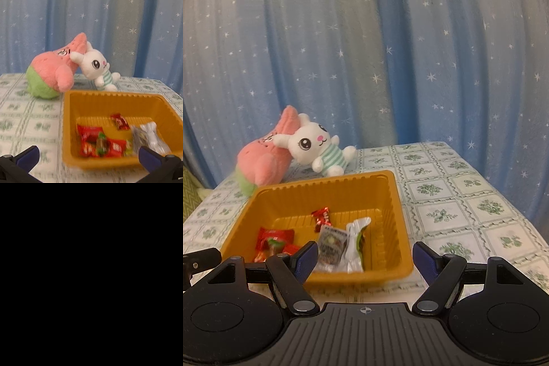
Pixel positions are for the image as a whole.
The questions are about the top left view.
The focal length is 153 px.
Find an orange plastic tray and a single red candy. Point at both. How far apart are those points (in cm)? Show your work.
Orange plastic tray: at (171, 112), depth ~ 34.6 cm
Single red candy: at (119, 121), depth ~ 37.1 cm
Gap in the image plane ~ 13.4 cm
Depth gap = 37.1 - 34.6 = 2.5 cm
Total distance = sqrt(gap in the image plane**2 + depth gap**2) = sqrt(13.4**2 + 2.5**2) = 13.6 cm
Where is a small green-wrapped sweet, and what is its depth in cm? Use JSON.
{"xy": [101, 144], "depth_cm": 28.7}
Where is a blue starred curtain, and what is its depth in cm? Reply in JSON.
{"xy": [154, 32], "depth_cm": 65.0}
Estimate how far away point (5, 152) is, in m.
0.272
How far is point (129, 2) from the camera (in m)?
0.525
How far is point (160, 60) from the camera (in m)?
0.716
